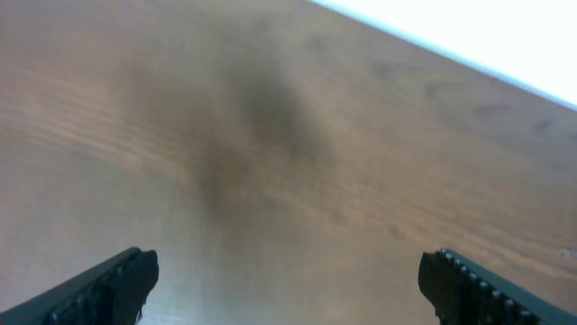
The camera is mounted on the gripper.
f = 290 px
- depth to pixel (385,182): 15.8 in
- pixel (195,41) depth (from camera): 15.2 in
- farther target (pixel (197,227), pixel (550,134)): Pixel (550,134)
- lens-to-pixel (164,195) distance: 12.5 in
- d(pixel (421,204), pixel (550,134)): 13.5 in
